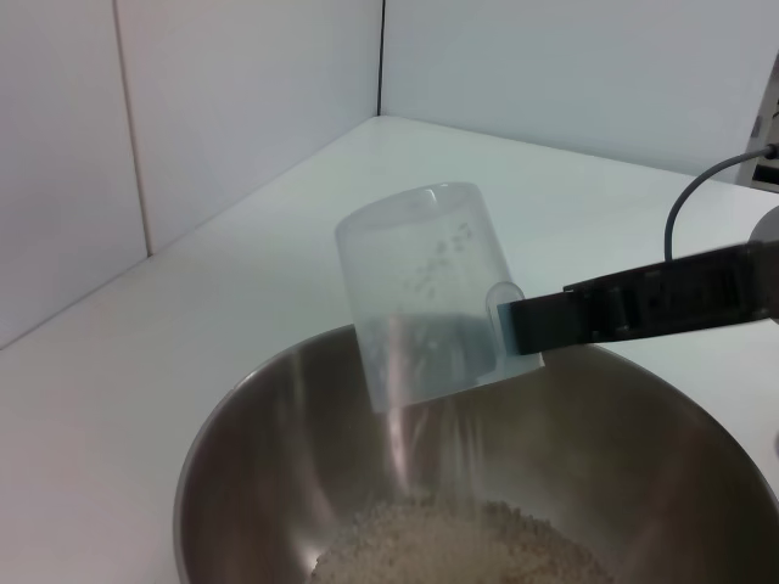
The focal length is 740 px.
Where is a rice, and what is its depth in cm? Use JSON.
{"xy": [457, 549], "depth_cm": 35.5}
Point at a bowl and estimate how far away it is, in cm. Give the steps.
Position in the image: (245, 451)
Opposite edges: (189, 455), (746, 455)
Size in the image = 746 - 189 = 557 px
True size ≈ 21.9 cm
Depth = focal length * true size / size in the image = 740 * 21.9 / 557 = 29.1 cm
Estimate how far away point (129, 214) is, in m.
0.543
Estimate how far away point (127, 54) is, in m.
0.493
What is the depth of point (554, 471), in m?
0.369
